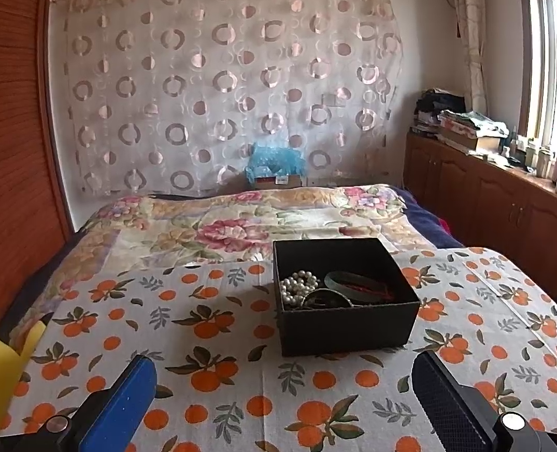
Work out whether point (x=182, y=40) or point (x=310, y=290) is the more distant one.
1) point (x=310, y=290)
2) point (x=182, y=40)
2)
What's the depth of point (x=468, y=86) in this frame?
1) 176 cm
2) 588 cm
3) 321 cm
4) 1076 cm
1)
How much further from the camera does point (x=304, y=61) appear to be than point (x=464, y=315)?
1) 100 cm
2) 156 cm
2)
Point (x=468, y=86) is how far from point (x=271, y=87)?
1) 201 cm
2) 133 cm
2)
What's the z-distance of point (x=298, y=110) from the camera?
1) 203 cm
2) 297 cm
1)
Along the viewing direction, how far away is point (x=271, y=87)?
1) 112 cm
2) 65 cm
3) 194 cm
3)
